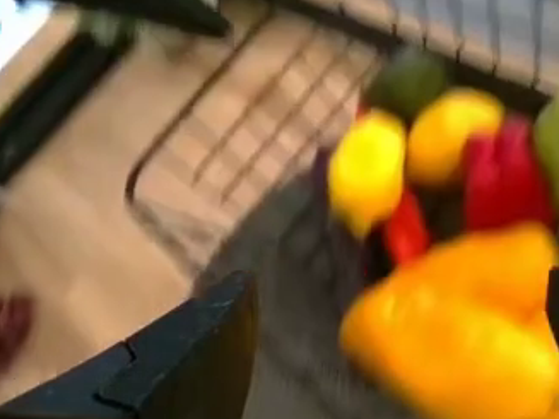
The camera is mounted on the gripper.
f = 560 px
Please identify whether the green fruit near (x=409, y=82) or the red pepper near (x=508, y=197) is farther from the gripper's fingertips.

the green fruit

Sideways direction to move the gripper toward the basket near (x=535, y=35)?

right

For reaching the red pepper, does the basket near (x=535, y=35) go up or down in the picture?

down

